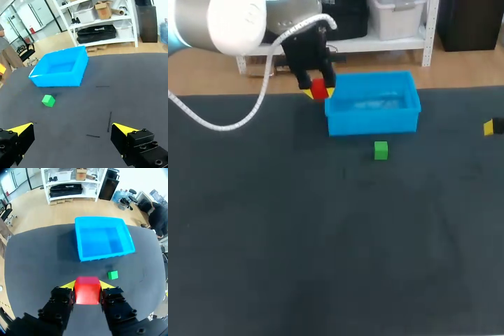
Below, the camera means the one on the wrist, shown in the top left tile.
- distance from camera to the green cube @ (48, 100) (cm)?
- Roughly 35.8 cm.
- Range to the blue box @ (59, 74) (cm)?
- It's about 35.8 cm away.
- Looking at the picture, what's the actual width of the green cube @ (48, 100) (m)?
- Probably around 0.046 m.
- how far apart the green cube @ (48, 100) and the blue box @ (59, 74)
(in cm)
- It comes to 9.9 cm.
